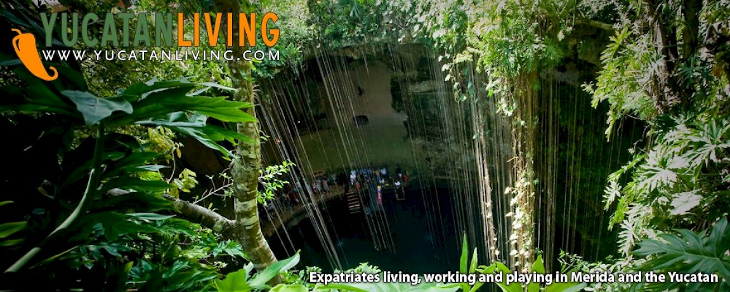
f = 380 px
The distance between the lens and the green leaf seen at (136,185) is 2.23 m.
